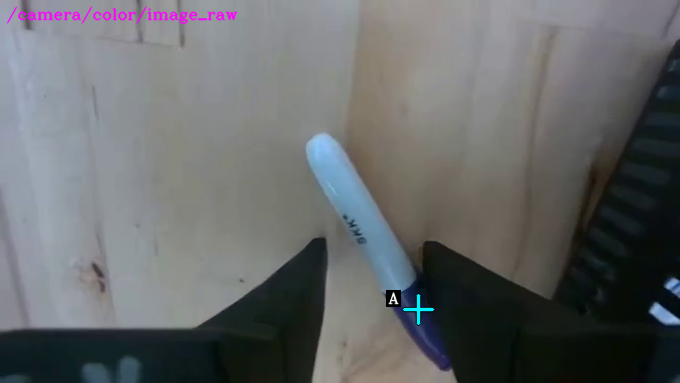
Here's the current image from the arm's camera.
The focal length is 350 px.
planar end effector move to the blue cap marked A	0.4 inches right and 0.3 inches down
